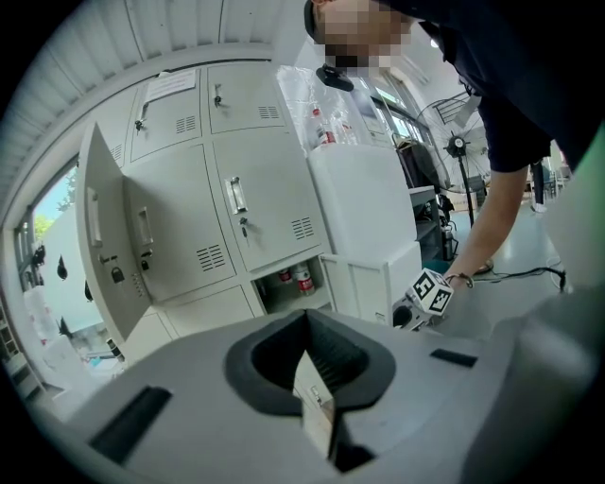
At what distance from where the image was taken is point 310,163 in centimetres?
46.6

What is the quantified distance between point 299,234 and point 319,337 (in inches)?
14.58

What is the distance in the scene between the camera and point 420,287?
0.871 feet

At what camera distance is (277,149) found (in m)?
0.41

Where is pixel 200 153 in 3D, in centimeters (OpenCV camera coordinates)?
(-30.2, -25.9, 32.5)

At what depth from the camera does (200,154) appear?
0.33m

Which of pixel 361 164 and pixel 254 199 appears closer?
pixel 254 199

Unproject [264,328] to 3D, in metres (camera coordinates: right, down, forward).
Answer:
(-0.024, 0.052, 0.076)

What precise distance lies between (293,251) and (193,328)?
15.69 inches

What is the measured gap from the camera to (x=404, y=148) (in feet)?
4.24

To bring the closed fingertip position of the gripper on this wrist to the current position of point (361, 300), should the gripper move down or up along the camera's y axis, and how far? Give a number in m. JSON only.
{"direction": "down", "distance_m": 0.116}

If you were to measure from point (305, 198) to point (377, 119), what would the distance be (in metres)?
1.74

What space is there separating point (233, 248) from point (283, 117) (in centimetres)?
48.5

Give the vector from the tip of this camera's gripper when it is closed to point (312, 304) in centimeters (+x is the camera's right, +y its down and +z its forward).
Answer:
(2.7, 20.8, 44.6)

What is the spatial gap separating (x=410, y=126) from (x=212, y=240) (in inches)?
156.21

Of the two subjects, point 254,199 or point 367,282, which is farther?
point 254,199

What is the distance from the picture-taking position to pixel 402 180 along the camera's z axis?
0.54 metres

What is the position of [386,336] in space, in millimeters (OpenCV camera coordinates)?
(46, 53, 65)

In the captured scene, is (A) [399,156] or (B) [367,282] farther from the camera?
(A) [399,156]

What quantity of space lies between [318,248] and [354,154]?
354mm

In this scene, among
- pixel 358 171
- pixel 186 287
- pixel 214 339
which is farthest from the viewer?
pixel 358 171

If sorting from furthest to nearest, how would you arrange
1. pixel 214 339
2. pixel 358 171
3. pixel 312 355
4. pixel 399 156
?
pixel 399 156 → pixel 358 171 → pixel 312 355 → pixel 214 339

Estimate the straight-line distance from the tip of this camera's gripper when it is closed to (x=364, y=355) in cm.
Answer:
6.0

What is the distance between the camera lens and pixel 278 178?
16.28 inches

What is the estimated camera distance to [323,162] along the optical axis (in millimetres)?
423

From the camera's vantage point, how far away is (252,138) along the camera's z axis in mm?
381

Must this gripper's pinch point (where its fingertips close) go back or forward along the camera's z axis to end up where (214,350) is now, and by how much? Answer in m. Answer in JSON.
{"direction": "back", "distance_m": 0.059}
